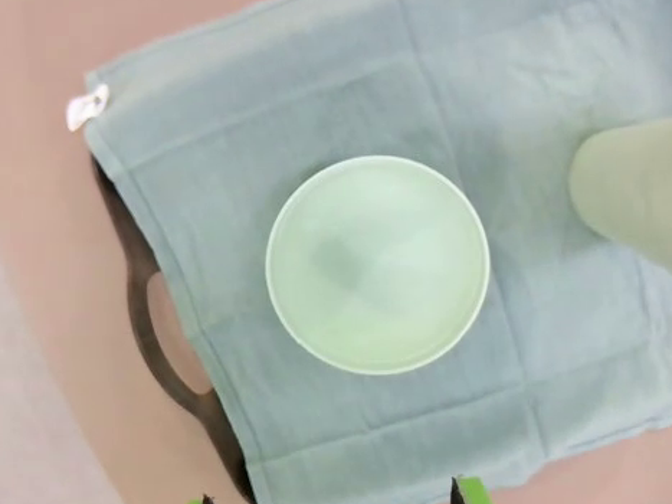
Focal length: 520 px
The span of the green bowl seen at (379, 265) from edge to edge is 11.5 cm.
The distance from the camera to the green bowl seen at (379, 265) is 30.5 cm.
